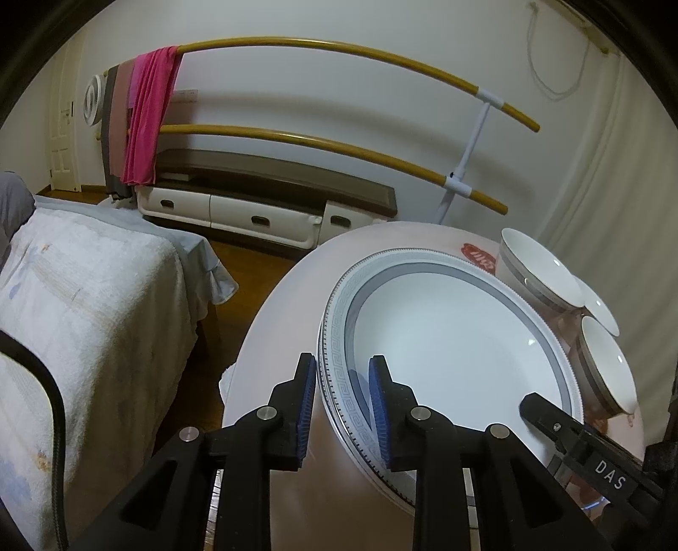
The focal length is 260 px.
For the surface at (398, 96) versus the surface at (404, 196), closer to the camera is the surface at (398, 96).
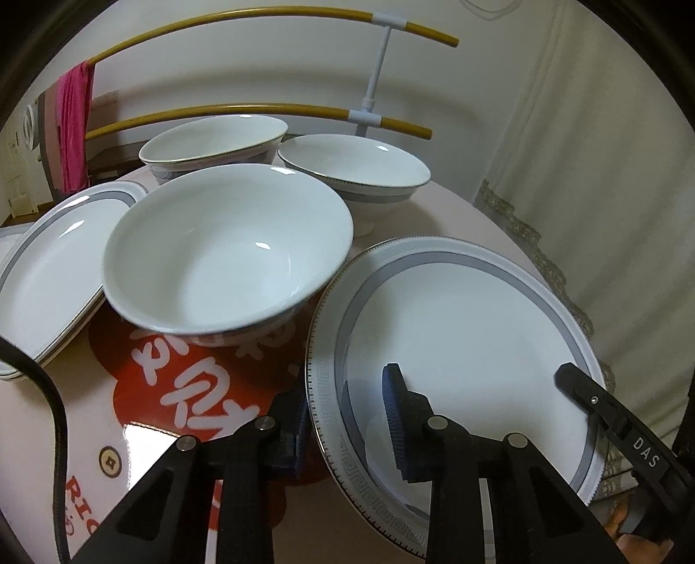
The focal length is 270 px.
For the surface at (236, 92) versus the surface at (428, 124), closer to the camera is the surface at (236, 92).
